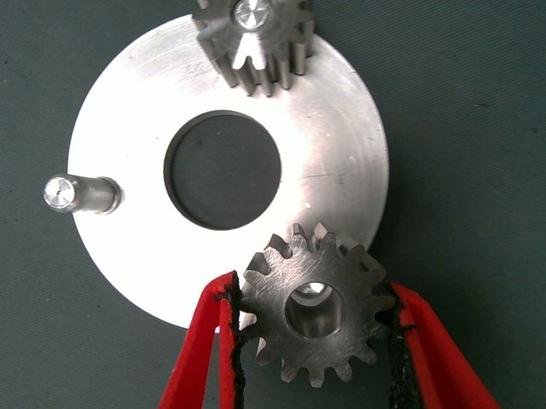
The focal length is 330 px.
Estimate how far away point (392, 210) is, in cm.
13.7
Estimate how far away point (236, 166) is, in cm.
14.1
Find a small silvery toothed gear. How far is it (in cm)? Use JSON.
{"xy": [254, 40], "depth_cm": 10.5}
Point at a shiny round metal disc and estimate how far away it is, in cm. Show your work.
Location: (159, 257)
Edges: (76, 221), (366, 89)
Size in pixels = √((366 − 76)² + (221 − 89)²) = 319 px
Physical size ≈ 13.2 cm
Depth = focal length × physical size ÷ size in pixels = 330 × 13.2 ÷ 319 = 13.7 cm
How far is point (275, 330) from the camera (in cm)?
8.4
